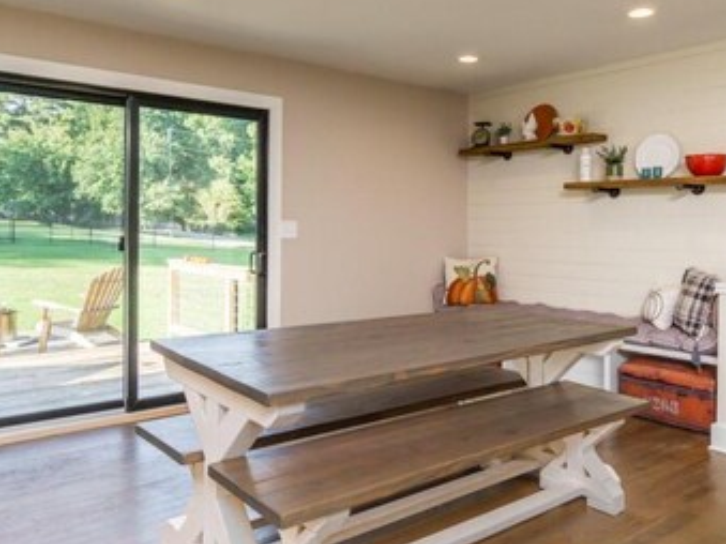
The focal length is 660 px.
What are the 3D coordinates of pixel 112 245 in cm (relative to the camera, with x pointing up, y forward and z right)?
(17, 406, -149)

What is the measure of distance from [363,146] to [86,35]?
204cm

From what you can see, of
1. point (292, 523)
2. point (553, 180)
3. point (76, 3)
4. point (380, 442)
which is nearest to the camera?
point (292, 523)

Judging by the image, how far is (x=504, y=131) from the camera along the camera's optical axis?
5250 mm

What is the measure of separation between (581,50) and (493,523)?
307 cm

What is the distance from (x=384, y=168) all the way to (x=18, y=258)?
259 cm

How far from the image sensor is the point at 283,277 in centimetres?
467

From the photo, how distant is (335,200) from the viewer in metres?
4.91

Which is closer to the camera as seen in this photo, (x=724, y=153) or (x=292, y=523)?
(x=292, y=523)

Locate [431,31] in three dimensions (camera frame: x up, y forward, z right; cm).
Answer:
(144, 384, 42)

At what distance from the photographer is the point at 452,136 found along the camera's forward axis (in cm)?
563

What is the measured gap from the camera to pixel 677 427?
12.6 ft

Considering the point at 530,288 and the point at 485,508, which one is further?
the point at 530,288

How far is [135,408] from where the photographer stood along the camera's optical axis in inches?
166

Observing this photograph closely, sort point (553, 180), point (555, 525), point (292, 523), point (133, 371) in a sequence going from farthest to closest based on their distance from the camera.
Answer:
point (553, 180), point (133, 371), point (555, 525), point (292, 523)

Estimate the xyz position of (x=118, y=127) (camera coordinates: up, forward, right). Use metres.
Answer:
(0.88, 4.04, -1.46)

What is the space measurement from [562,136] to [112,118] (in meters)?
3.01

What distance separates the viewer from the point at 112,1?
136 inches

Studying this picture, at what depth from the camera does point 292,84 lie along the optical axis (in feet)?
15.3

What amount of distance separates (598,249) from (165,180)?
3048 millimetres

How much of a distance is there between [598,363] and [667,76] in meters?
1.98

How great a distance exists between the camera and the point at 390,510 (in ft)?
8.39
